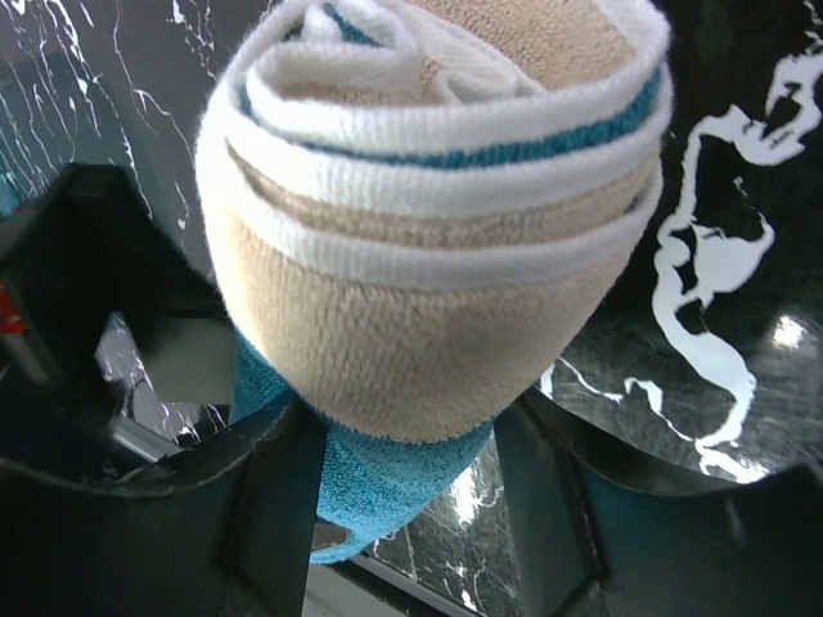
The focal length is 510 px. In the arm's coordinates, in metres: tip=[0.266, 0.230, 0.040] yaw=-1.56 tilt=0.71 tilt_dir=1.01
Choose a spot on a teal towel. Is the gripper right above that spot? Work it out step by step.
Teal towel: pixel (431, 257)
Going straight down, the gripper lands at: (410, 379)
Error right in the picture ≈ 0.036 m
Error up in the picture ≈ 0.063 m
Picture right, in the arm's axes = (cos(yaw), sin(yaw)) = (cos(-1.56), sin(-1.56)) = (0.011, -1.000)
Picture up, in the arm's axes = (-sin(yaw), cos(yaw)) = (1.000, 0.011)
Move = error right * picture right + error up * picture up = 0.036 * (0.011, -1.000) + 0.063 * (1.000, 0.011) = (0.063, -0.035) m
Goal = tip + move = (0.266, 0.230) + (0.063, -0.035) = (0.329, 0.195) m
Length of the move = sqrt(0.063^2 + (-0.035)^2) = 0.072 m
Lined up (within 0.02 m)? 0.072 >= 0.02, so no
